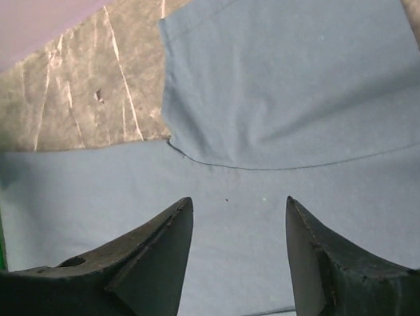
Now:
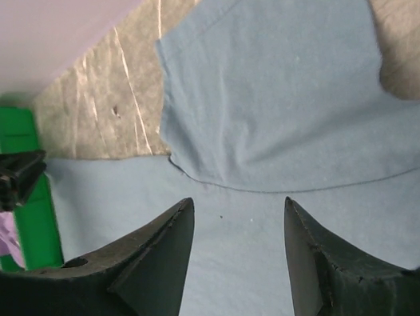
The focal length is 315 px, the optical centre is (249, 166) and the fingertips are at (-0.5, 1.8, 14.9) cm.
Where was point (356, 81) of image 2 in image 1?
[386, 55]
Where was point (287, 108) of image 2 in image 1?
[310, 84]
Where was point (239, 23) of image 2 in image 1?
[261, 3]
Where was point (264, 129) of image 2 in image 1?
[285, 105]
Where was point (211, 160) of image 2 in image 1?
[218, 141]
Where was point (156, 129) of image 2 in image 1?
[151, 112]
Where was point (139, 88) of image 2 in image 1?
[131, 70]
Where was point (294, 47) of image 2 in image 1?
[318, 27]
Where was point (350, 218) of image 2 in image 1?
[372, 187]
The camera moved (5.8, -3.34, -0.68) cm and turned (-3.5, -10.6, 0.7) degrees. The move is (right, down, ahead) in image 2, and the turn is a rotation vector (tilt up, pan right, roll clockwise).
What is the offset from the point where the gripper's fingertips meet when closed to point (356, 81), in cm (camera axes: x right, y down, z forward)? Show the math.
In image 1: (386, 55)
Lens distortion: small
Without the rotation = (386, 55) rotated by (3.5, 10.6, -0.7) degrees = (465, 17)
Disparity in x = 465 - 356 = 109 px
Pixels from centre = 465 - 249 = 216 px
Depth = (focal length * move right - pixels from centre * move ahead) / disparity = (315 * 5.8 - 216 * (-0.68)) / 109 = (1827 - (-146.88)) / 109 = 1973.88 / 109 = 18.1 cm
Right of the camera = (x - centre x) * depth / focal length = (356 - 249) * 18.1 / 315 = 6.1 cm
Down from the camera = (y - centre y) * depth / focal length = (81 - 166) * 18.1 / 315 = -4.9 cm
Offset = (right, down, depth) - fingertips = (6.1, -4.9, 18.1) - (-0.5, 1.8, 14.9) = (6.6, -6.7, 3.2) cm
Between the fingers? no
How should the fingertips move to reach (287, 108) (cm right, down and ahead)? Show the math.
In image 1: (310, 84)
Lens distortion: small
Without the rotation = (310, 84) rotated by (3.5, 10.6, -0.7) degrees = (374, 57)
Disparity in x = 374 - 287 = 87 px
Pixels from centre = 374 - 249 = 125 px
Depth = (focal length * move right - pixels from centre * move ahead) / disparity = (315 * 5.8 - 125 * (-0.68)) / 87 = (1827 - (-85)) / 87 = 1912 / 87 = 22.0 cm
Right of the camera = (x - centre x) * depth / focal length = (287 - 249) * 22.0 / 315 = 2.7 cm
Down from the camera = (y - centre y) * depth / focal length = (108 - 166) * 22.0 / 315 = -4.1 cm
Offset = (right, down, depth) - fingertips = (2.7, -4.1, 22.0) - (-0.5, 1.8, 14.9) = (3.2, -5.9, 7.1) cm
Between the fingers? no
